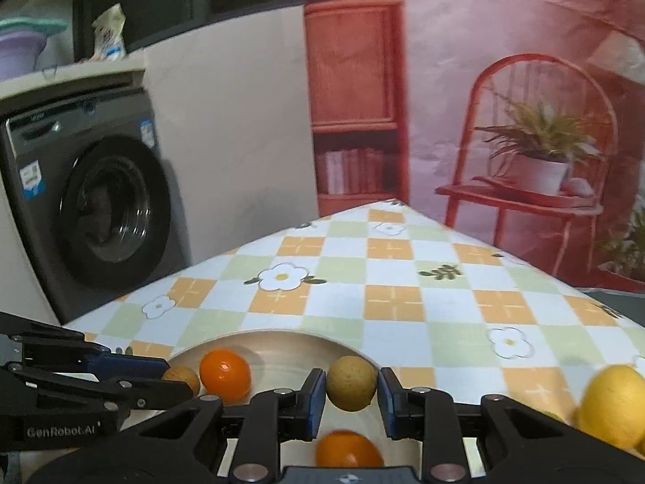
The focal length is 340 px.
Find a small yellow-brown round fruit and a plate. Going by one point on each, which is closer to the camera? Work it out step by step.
Small yellow-brown round fruit: at (352, 377), depth ≈ 13.7 cm
Plate: at (279, 357), depth ≈ 24.2 cm
Depths: 13.7 < 24.2
Closer: small yellow-brown round fruit
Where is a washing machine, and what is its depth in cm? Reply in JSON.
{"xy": [81, 165], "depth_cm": 64.6}
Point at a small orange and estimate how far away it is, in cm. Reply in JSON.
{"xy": [342, 448], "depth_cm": 15.7}
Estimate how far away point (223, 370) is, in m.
0.204
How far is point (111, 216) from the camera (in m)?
0.931
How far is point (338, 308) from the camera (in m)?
0.313
